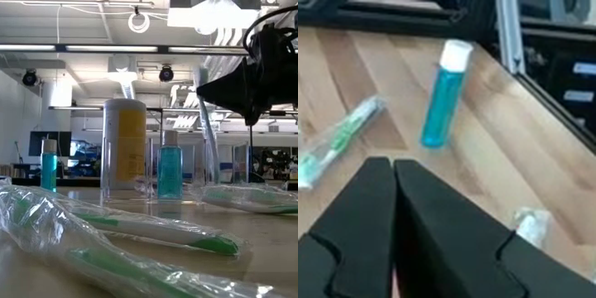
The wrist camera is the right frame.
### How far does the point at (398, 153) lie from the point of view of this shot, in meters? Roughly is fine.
0.55

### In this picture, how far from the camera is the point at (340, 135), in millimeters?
540

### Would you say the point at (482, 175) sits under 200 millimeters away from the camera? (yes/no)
no

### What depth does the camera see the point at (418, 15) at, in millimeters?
891

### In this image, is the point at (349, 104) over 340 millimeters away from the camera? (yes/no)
yes

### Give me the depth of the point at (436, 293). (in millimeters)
77

